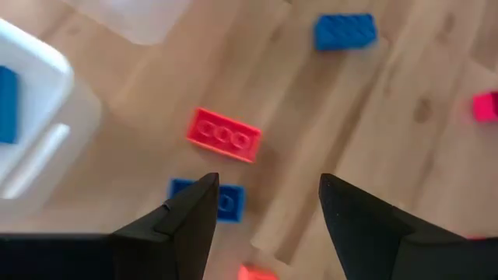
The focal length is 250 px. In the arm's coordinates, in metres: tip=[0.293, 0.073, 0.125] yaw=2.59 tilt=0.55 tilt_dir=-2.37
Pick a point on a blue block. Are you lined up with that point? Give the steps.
Blue block: at (230, 204)
Spot straight below the gripper: (243, 187)
Gap right in the image: about -0.011 m
Gap up in the image: about -0.015 m
Image right, in the arm's axes = (cos(yaw), sin(yaw)) = (cos(2.59), sin(2.59)) = (-0.852, 0.524)
Image up, in the arm's axes = (-sin(yaw), cos(yaw)) = (-0.524, -0.852)
Move = gap right * image right + gap up * image up = -0.011 * (-0.852, 0.524) + (-0.015) * (-0.524, -0.852) = (0.017, 0.007) m
New position = tip + move = (0.293, 0.073) + (0.017, 0.007) = (0.310, 0.080) m
Length of the move = sqrt(0.017^2 + 0.007^2) = 0.018 m
Lined up (within 0.02 m)? 0.018 < 0.02, so yes
